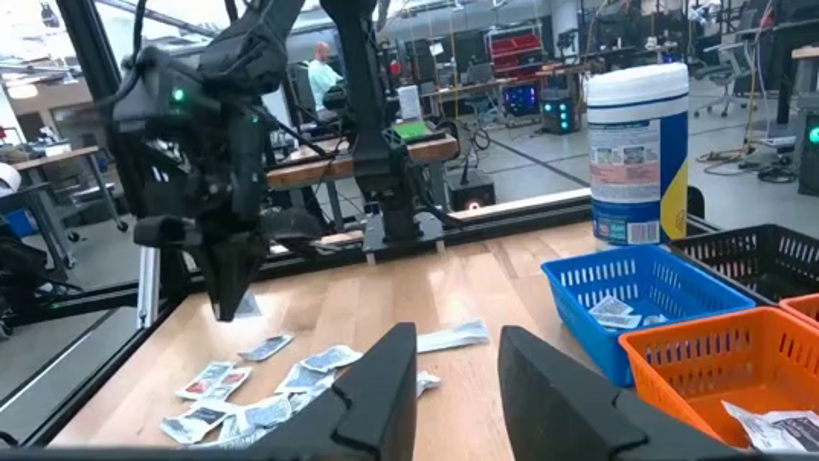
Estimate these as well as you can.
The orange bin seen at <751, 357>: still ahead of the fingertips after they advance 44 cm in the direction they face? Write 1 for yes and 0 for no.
0
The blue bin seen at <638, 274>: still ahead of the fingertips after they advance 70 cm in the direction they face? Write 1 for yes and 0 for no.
0
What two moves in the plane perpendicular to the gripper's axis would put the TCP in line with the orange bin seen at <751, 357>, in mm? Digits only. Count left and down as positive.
(-239, 129)
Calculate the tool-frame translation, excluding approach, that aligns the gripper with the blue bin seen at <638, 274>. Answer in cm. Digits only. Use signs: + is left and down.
(-21.6, 11.8)
